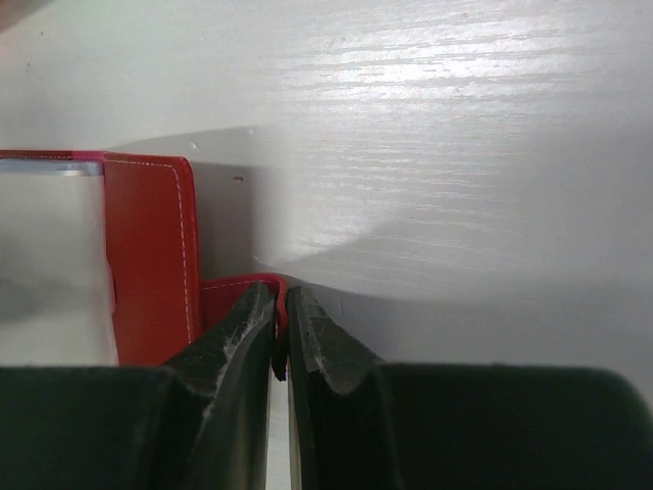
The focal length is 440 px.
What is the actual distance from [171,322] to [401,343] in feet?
0.263

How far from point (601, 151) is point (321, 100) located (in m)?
0.075

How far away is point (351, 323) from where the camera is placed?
0.146 m

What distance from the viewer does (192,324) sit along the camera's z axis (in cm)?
14.6

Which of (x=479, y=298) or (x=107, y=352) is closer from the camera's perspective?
(x=479, y=298)

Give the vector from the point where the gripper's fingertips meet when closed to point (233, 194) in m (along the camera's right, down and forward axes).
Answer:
(-0.018, -0.036, 0.007)

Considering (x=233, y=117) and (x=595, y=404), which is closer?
(x=595, y=404)

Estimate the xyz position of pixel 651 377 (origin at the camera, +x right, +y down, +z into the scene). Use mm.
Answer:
(79, 32, 114)

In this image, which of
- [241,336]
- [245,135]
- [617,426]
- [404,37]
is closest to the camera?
[617,426]

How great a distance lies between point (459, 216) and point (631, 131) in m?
0.042

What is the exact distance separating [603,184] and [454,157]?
0.115 feet

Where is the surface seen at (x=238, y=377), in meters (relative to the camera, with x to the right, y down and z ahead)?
(-0.015, 0.022, 0.072)

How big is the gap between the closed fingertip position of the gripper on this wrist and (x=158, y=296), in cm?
4.7

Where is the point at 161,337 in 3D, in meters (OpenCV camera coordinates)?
(-0.062, 0.034, 0.159)

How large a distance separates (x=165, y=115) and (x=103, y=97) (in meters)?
0.035

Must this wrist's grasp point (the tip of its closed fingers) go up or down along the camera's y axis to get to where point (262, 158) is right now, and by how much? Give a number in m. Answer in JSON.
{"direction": "up", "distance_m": 0.047}

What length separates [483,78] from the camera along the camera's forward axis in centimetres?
11.6

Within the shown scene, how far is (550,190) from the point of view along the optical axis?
115mm

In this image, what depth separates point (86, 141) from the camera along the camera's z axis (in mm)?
182

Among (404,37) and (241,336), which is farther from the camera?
(404,37)

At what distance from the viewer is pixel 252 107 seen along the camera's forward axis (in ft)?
0.476

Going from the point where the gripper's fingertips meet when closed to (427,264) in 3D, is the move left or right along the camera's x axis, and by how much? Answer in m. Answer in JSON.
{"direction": "right", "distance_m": 0.045}

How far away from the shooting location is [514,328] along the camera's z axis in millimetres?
125

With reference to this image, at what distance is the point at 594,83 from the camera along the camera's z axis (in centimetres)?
10.7

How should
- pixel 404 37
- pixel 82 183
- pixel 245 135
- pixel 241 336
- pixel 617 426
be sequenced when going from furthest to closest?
pixel 82 183, pixel 245 135, pixel 404 37, pixel 241 336, pixel 617 426

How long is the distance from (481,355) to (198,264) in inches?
3.59

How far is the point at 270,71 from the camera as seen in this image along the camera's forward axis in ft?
0.459
